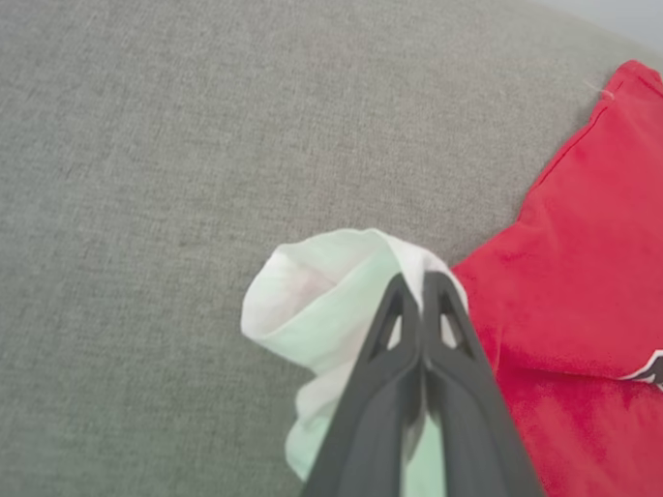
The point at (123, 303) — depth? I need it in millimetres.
About 172 mm

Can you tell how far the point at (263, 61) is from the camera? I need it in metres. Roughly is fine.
About 0.23 m

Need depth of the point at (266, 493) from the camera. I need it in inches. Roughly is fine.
About 6 in

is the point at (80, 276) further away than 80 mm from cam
Yes

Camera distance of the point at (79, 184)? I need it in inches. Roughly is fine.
About 7 in

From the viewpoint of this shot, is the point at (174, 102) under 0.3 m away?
Yes

